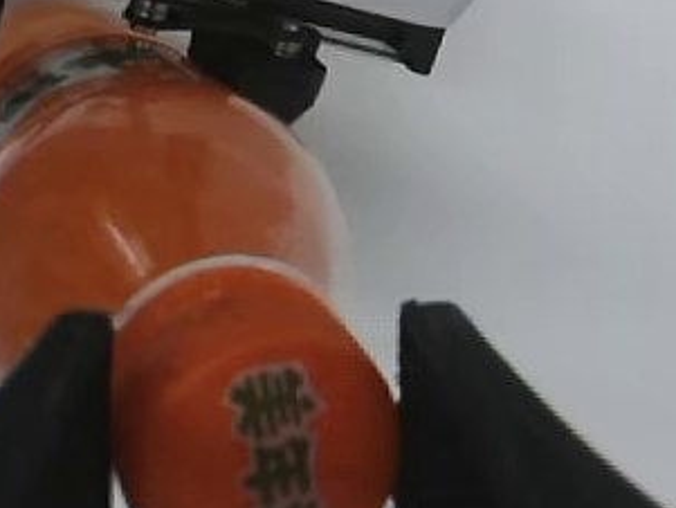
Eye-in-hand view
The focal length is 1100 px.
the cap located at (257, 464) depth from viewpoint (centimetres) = 11.3
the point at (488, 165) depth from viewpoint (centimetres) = 38.7
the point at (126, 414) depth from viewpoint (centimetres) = 11.4
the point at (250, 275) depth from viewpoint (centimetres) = 12.3
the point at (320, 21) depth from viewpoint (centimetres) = 26.3
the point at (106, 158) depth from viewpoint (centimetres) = 15.4
